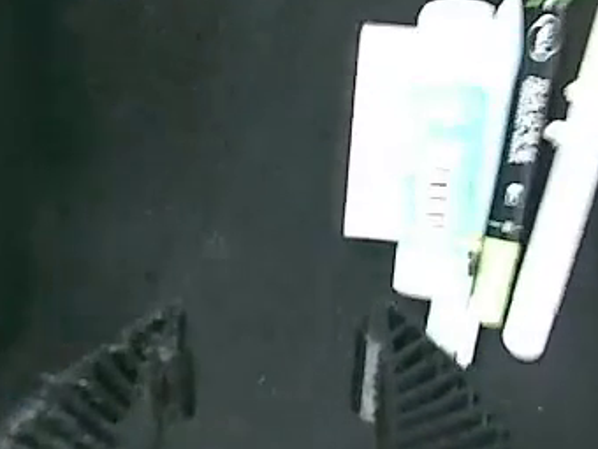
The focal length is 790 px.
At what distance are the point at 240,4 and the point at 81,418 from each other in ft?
0.499

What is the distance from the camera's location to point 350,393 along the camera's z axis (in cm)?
24.1

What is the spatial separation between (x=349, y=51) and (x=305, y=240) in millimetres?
56

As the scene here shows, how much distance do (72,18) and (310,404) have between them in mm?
134

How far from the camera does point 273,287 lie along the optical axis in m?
0.238

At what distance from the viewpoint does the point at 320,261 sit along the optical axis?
0.237 metres

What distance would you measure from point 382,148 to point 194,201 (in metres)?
0.057

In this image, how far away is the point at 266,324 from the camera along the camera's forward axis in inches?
9.41

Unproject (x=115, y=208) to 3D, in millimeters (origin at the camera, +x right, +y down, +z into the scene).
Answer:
(-54, -5, 232)

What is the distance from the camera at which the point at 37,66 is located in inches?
8.91

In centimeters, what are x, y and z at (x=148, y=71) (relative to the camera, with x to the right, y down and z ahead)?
(-4.4, -4.4, 22.8)

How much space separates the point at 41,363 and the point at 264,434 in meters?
0.071

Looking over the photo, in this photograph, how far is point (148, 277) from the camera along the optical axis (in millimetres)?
235

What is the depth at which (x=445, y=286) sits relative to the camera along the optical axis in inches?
9.25

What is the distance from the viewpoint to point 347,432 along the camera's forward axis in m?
0.245

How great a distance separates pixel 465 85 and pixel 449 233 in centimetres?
4.2

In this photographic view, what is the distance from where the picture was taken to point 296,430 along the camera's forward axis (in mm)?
244

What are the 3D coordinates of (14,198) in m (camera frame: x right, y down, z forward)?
(-0.083, -0.008, 0.230)
